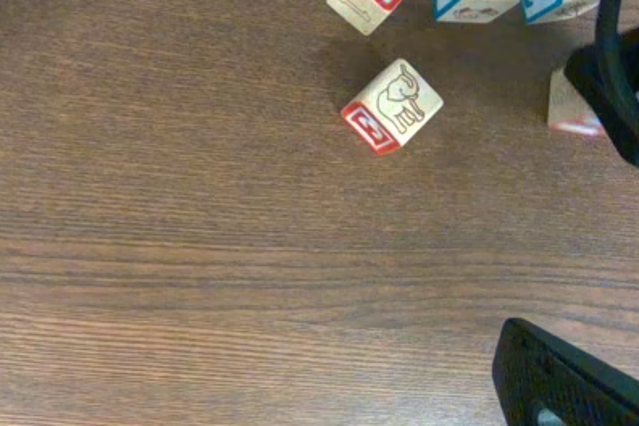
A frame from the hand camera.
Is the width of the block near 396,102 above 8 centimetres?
no
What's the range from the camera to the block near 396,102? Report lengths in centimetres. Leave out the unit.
24.2
